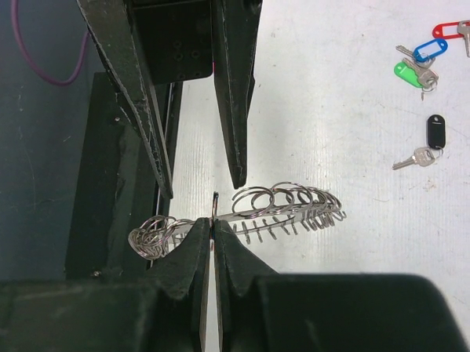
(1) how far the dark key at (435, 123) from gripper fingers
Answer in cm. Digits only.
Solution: 40.4
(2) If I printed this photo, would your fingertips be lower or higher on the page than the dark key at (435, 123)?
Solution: lower
